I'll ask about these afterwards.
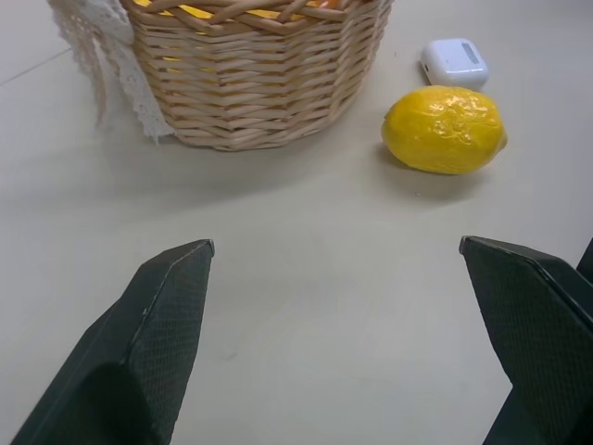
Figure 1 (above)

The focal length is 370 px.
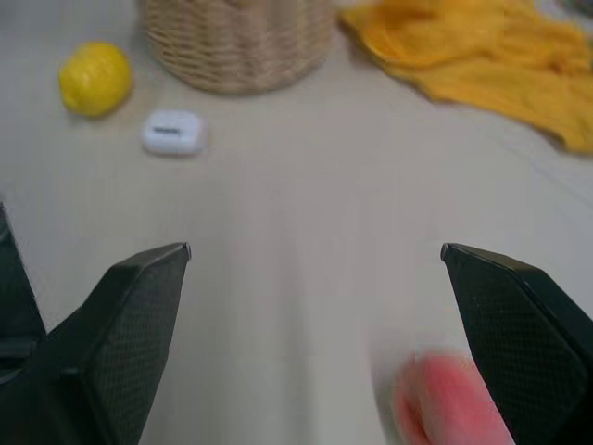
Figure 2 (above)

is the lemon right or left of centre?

left

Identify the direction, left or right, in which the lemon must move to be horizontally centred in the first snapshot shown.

left

